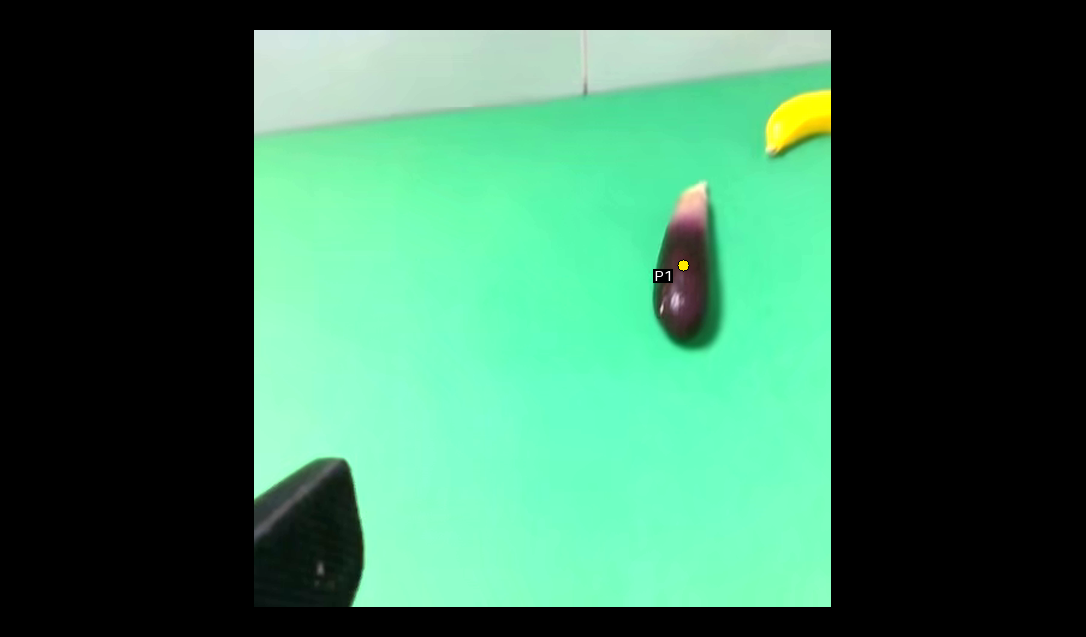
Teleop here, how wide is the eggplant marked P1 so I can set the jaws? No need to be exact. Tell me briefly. The eggplant marked P1 is roughly 38 mm across.
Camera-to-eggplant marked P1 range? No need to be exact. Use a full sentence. In this image, the depth of the eggplant marked P1 is roughly 550 mm.
